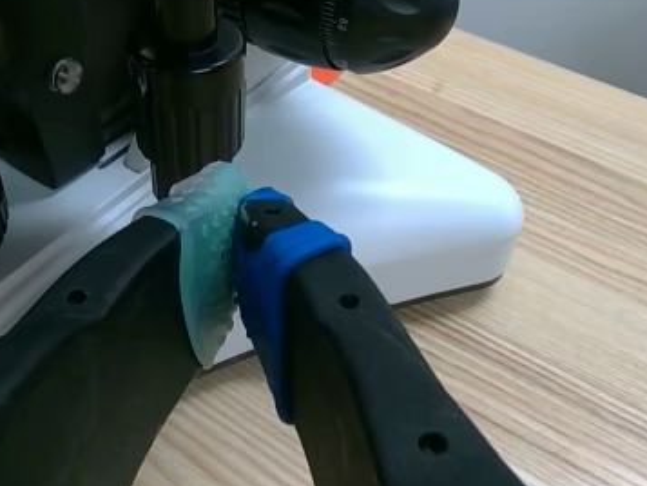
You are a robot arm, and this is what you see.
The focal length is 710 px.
how far past the surface at (263, 174) is the surface at (482, 28), depth-wise
A) 42in B) 20in

A)

Report the depth value at the surface at (91, 187).
A) 2in B) 16in C) 8in D) 4in

C)

Along the viewing direction, how far away is the surface at (477, 312)?
A) 5in B) 11in C) 3in D) 7in

B)

depth of the surface at (296, 118)
A) 5in B) 43in C) 21in D) 10in

D)

Hey, which is nearer the camera, the surface at (463, 13) or the surface at (327, 381)?
A) the surface at (327, 381) B) the surface at (463, 13)

A)

Could you tell me how far apart the surface at (91, 187) and the surface at (463, 13) really are?
A) 27in B) 48in

B)

Using depth, how far is the surface at (327, 381) from the surface at (482, 28)?
A) 182in B) 339in C) 53in D) 98in

C)

